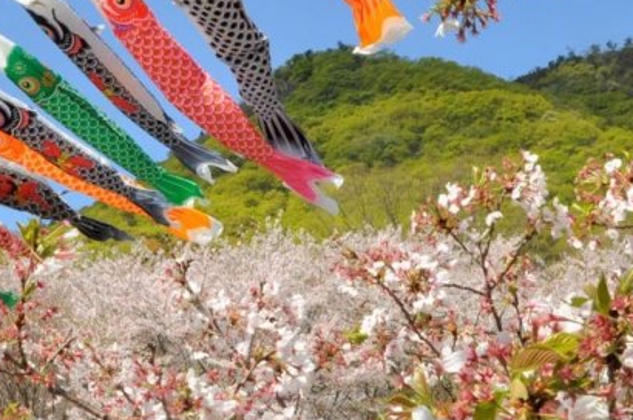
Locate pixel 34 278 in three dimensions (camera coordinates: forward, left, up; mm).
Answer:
(3214, 1003, -245)

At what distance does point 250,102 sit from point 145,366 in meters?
6.36

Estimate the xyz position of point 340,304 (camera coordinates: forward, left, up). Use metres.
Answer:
(18.91, -0.46, -1.92)

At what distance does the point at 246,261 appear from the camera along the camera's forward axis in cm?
1973

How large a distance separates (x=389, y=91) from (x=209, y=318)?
53049mm

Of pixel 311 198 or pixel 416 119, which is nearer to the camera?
pixel 311 198

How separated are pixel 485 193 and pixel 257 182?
36052 millimetres

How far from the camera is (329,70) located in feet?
198

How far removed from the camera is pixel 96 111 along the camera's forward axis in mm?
11073

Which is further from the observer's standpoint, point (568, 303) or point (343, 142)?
point (343, 142)

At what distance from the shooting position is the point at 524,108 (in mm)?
49038

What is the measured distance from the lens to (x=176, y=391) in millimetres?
3702

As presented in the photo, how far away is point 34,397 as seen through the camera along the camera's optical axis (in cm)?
1382

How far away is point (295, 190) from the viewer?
459 inches

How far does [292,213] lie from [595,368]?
33.9 metres

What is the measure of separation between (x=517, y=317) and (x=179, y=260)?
137cm

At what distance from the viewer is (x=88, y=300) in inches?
681

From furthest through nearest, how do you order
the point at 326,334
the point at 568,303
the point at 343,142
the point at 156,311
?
the point at 343,142 → the point at 156,311 → the point at 326,334 → the point at 568,303

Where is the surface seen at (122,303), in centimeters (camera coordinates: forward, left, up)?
(1654, 351, -170)

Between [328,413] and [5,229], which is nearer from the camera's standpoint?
[5,229]

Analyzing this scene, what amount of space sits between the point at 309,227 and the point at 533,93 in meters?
24.9

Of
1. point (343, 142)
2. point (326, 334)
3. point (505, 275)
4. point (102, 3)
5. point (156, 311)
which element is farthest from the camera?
point (343, 142)

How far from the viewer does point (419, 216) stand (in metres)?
3.86
